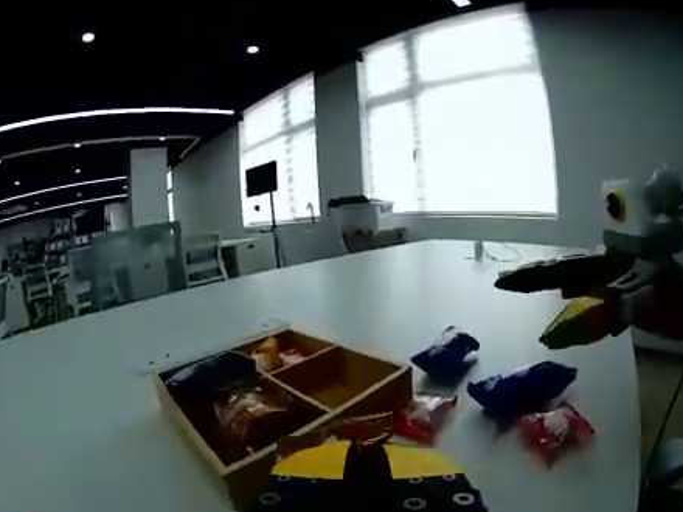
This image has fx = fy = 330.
Operator: Which is nearer to us in this shot, point (258, 224) or point (404, 117)?
Robot: Going with point (404, 117).
Operator: Calculate the distance from point (332, 160) to point (457, 191).
Robot: 4.5 ft
Operator: What is the depth value of point (582, 208)?
Robot: Roughly 5.7 ft.
Operator: What's the z-distance of point (332, 160) from the camera?
Robot: Somewhere near 10.8 ft.
Operator: Give an estimate of the distance between point (131, 174) and point (258, 224).
Robot: Roughly 8.6 ft in a straight line.
